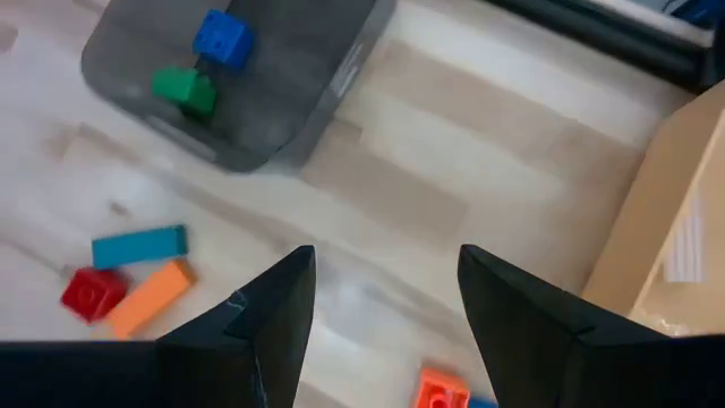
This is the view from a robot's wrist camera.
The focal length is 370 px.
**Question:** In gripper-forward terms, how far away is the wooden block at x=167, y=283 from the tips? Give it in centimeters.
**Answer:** 14.3 centimeters

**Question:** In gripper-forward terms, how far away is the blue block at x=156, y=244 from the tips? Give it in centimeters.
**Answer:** 15.7 centimeters

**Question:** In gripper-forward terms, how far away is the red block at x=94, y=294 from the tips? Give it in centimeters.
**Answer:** 13.9 centimeters

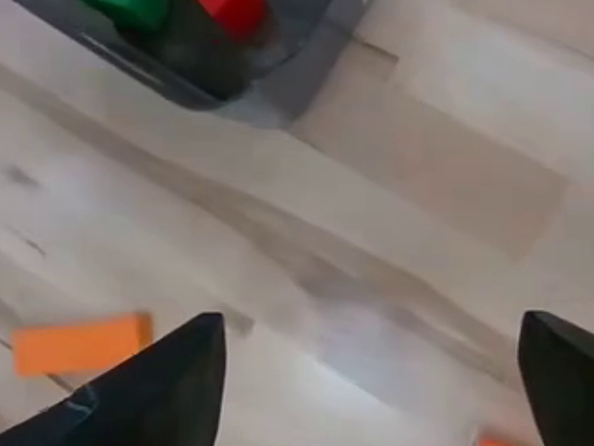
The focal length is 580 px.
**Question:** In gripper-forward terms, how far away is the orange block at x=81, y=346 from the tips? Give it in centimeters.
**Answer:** 16.1 centimeters

